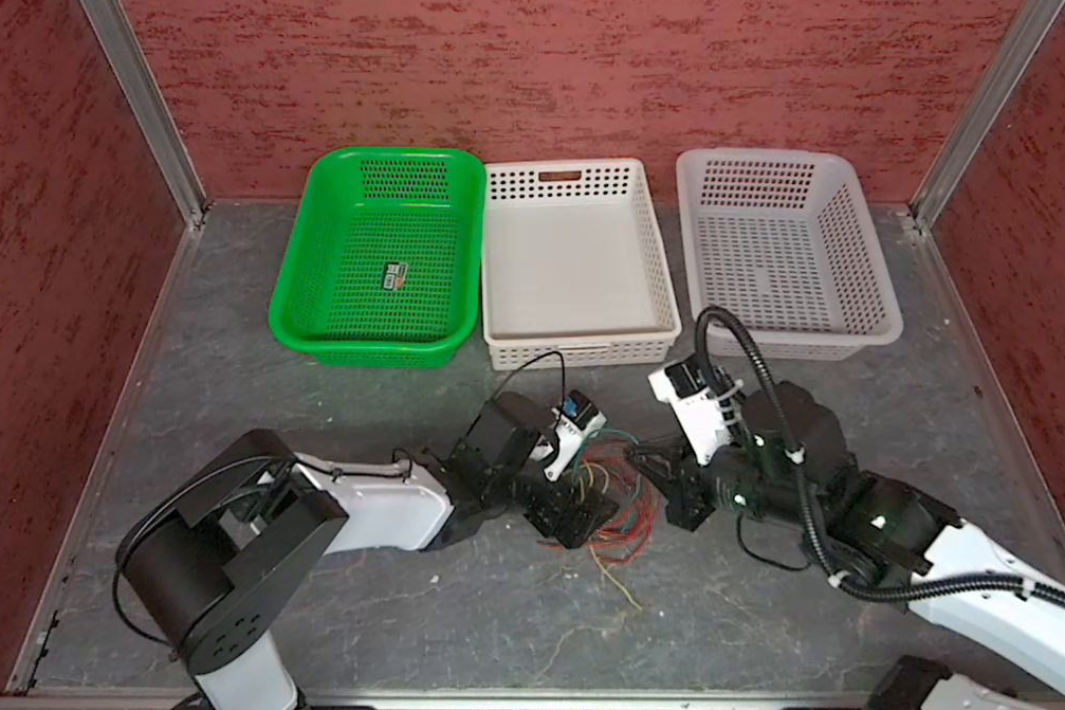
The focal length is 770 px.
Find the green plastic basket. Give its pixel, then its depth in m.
(381, 266), 1.164 m
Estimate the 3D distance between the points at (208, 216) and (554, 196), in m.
0.567
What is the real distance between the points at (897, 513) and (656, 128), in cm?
72.1
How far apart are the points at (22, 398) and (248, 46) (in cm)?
52.8
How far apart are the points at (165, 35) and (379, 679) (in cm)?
86.3
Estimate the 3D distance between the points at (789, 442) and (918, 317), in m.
0.672
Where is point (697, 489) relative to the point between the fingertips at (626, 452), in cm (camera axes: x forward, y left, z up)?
-8.9, -5.2, -1.3
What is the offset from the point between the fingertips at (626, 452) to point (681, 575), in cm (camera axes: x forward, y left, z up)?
10.2, -7.6, -16.3
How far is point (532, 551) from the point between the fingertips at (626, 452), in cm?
20.8
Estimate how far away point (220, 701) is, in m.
0.579
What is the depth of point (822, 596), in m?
0.864
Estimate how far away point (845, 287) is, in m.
1.104
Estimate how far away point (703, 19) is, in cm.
101.9
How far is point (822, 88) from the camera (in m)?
1.111
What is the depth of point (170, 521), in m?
0.489
